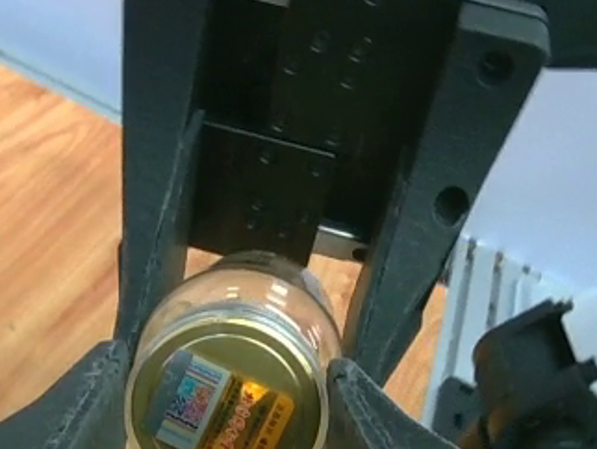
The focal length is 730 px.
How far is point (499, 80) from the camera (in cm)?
16.3
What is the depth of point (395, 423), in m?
0.104
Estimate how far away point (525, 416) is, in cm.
38.8
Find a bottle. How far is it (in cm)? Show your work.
Location: (225, 401)
Edges: (134, 362), (325, 393)
Size in pixels = √((325 - 134)² + (393 - 362)²) = 193 px
True size ≈ 3.7 cm
Depth = focal length × true size / size in pixels = 730 × 3.7 / 193 = 14.0 cm
